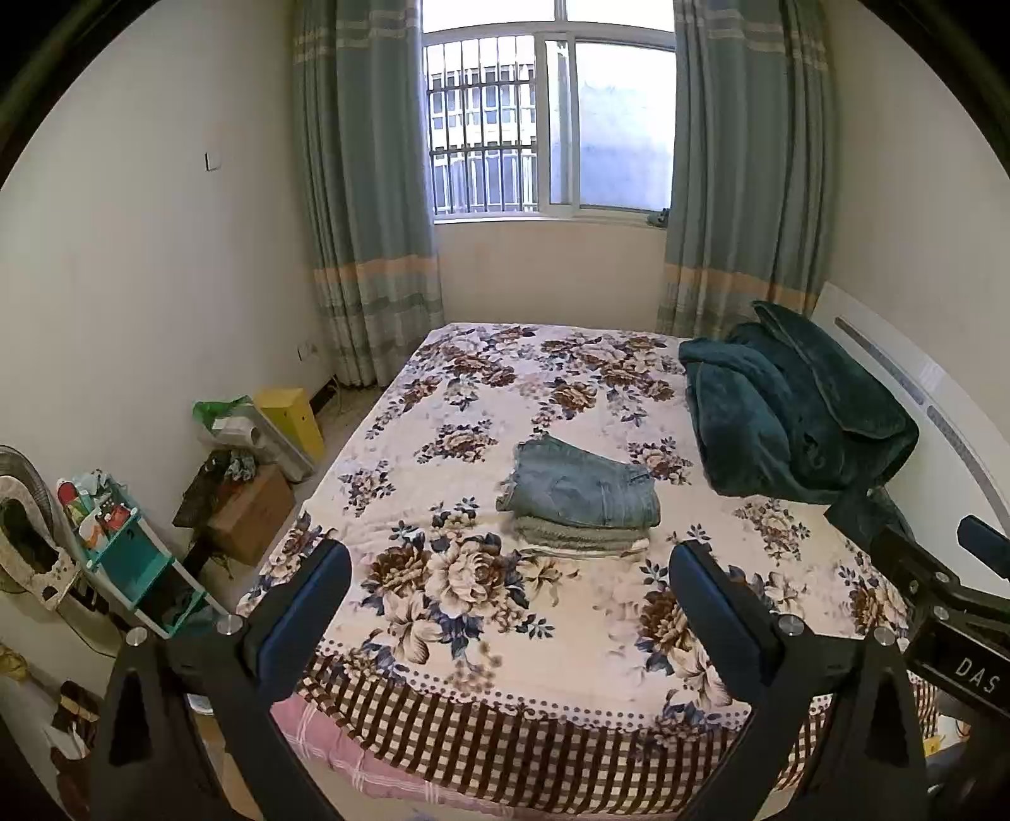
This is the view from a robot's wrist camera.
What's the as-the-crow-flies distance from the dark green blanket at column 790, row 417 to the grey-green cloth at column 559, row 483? The distance is about 77.6 centimeters.
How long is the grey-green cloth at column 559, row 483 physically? Somewhere around 33.8 centimeters.
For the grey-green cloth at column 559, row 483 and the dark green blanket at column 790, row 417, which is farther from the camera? The dark green blanket.
